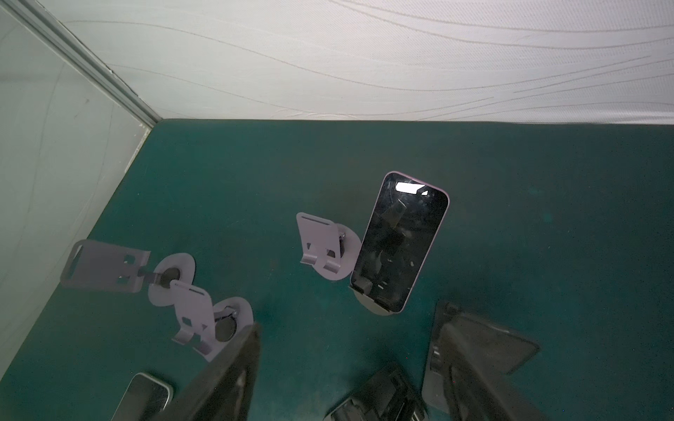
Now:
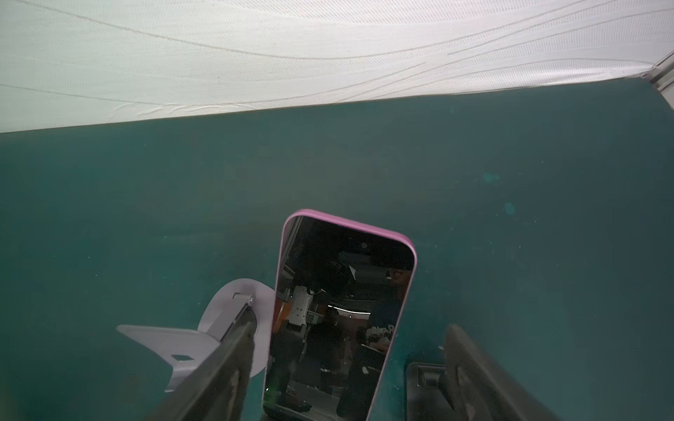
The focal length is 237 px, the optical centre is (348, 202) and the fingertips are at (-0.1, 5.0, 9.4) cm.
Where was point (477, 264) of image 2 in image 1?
[508, 252]
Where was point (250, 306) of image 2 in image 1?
[342, 239]
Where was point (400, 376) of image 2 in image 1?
[432, 308]
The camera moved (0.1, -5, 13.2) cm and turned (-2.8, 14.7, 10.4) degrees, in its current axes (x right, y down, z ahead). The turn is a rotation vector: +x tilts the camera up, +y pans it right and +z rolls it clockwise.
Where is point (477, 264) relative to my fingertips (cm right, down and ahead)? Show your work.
In image 1: (508, 252)
Lens distortion: small
Corrected for the turn = (508, 252) rotated by (2.8, -14.7, -10.4) degrees = (435, 214)
Shift in y = 214 - 264 = -50 px
Pixels from centre = 214 - 202 = 12 px
Depth = (focal length · move down - pixels from centre · move ahead) / shift = (237 · (-5) - 12 · 13.2) / (-50) = (-1185 - 158.4) / (-50) = -1343.4 / (-50) = 26.9 cm
Right of the camera ≈ 14.6 cm
Down from the camera ≈ 6.5 cm
From the fingertips = (right, down, depth) - fingertips = (14.6, 6.5, 26.9) - (-0.1, 5.0, 9.4) = (14.7, 1.5, 17.5) cm
Between the fingers? no
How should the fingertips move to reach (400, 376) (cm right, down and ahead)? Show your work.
In image 1: (432, 308)
Lens distortion: small
Corrected for the turn = (432, 308) rotated by (2.8, -14.7, -10.4) degrees = (382, 278)
Shift in y = 278 - 376 = -98 px
Pixels from centre = 278 - 202 = 76 px
Depth = (focal length · move down - pixels from centre · move ahead) / shift = (237 · (-5) - 76 · 13.2) / (-98) = (-1185 - 1003.2) / (-98) = -2188.2 / (-98) = 22.3 cm
Right of the camera ≈ 4.8 cm
Down from the camera ≈ 15.5 cm
From the fingertips = (right, down, depth) - fingertips = (4.8, 15.5, 22.3) - (-0.1, 5.0, 9.4) = (4.9, 10.5, 12.9) cm
Between the fingers? no
